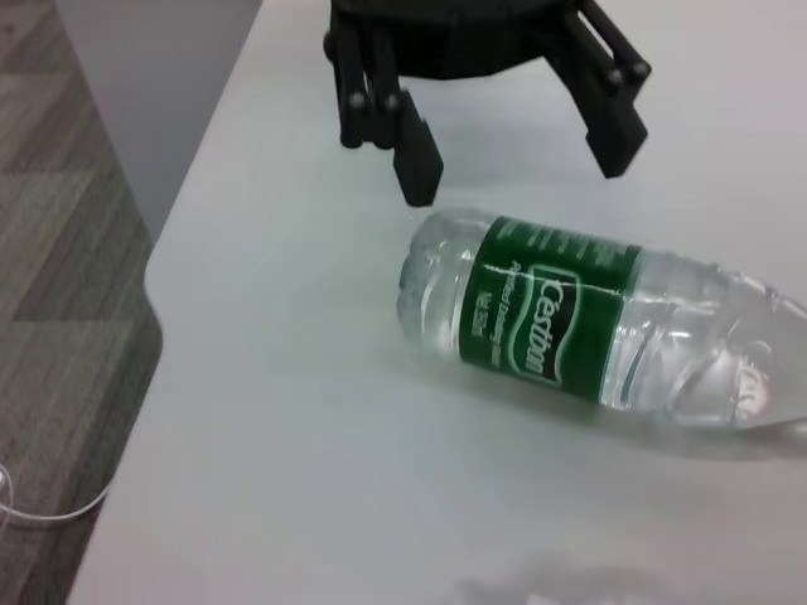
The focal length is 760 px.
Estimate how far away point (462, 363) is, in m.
0.316
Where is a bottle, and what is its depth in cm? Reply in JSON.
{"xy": [632, 328], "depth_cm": 26.0}
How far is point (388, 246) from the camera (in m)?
0.373
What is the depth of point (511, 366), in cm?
28.0
